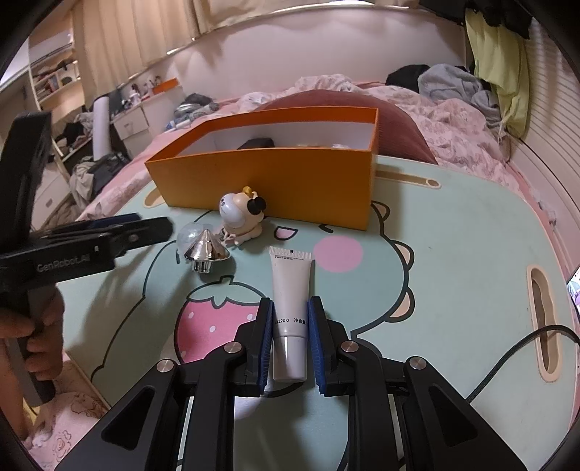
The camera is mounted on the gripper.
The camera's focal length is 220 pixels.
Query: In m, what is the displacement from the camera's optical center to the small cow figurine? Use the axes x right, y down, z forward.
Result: [-0.035, -0.021, 0.157]
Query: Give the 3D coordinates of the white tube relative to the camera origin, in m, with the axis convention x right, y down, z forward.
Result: [0.001, 0.032, 0.112]
